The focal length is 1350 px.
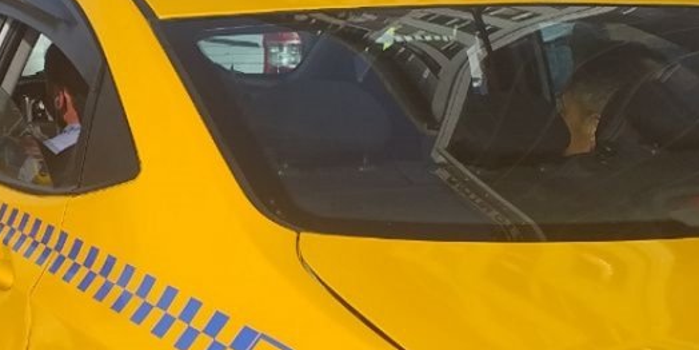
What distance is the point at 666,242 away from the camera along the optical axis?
6.67 feet

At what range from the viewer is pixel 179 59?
7.65 ft

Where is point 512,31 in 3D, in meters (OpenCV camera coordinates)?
(0.31, -0.28, 2.71)

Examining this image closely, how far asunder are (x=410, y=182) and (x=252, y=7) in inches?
19.9

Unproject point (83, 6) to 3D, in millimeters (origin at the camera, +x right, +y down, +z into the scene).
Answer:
(-505, -323, 2531)

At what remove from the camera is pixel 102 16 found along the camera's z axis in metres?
2.46

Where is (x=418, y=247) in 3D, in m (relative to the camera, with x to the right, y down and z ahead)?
(0.09, 0.10, 1.95)

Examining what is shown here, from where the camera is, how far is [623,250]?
199 cm

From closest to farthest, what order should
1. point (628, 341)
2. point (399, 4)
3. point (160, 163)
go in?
point (628, 341) → point (160, 163) → point (399, 4)

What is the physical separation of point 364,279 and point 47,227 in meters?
0.70

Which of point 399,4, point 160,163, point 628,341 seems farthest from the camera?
point 399,4

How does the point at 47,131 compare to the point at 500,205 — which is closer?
the point at 500,205

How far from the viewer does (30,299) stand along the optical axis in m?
2.16

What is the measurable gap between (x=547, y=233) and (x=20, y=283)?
0.86 m

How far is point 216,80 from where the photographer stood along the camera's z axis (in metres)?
2.34

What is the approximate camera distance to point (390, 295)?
1761mm

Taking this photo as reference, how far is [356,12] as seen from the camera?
259 centimetres

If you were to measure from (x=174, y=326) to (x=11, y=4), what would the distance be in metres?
1.34

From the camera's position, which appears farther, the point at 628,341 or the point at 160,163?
the point at 160,163

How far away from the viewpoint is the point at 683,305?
5.88ft

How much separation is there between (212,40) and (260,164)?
1.31 ft

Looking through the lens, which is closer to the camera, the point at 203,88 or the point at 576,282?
the point at 576,282

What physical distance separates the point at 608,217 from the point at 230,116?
2.03ft
